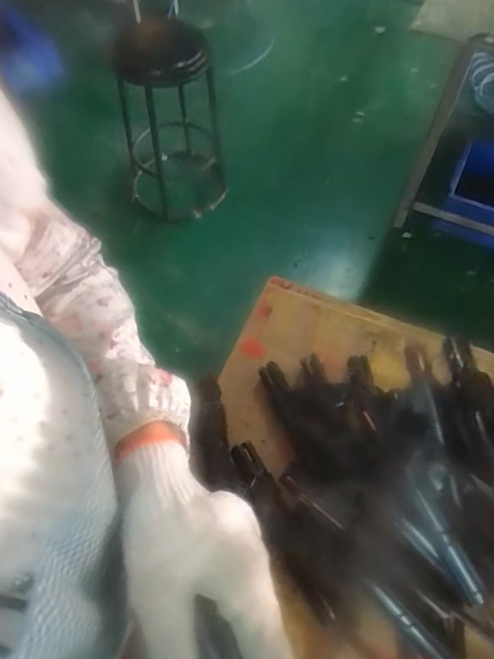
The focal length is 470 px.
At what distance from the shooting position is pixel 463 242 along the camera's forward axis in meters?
1.611

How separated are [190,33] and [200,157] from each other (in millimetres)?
453

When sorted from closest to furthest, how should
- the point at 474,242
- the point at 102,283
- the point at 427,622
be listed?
1. the point at 102,283
2. the point at 427,622
3. the point at 474,242

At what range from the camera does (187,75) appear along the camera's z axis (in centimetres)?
135.7

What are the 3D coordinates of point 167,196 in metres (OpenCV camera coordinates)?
(-0.282, -0.468, 1.670)

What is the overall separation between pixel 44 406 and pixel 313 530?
13.33 inches

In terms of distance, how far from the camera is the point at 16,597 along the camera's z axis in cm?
22.4

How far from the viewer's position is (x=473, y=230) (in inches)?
61.78

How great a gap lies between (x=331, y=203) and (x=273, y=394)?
162.4 cm

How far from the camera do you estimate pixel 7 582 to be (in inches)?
8.63

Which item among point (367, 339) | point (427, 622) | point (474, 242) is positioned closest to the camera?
point (427, 622)

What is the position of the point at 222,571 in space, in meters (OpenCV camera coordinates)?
(-0.013, 0.129, 0.253)

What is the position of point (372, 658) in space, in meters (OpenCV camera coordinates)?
(0.116, 0.304, 0.437)

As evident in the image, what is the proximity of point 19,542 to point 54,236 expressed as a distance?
19.6 cm

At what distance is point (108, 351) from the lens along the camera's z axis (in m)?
0.321

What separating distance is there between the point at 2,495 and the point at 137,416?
0.095 meters

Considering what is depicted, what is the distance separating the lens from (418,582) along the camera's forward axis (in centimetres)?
44.0

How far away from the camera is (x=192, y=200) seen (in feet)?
5.425

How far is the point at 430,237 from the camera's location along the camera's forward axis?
5.495 feet

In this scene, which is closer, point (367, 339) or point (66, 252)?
point (66, 252)

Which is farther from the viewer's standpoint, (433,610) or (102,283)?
(433,610)

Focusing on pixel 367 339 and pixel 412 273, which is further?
pixel 412 273

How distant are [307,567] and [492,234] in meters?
1.406
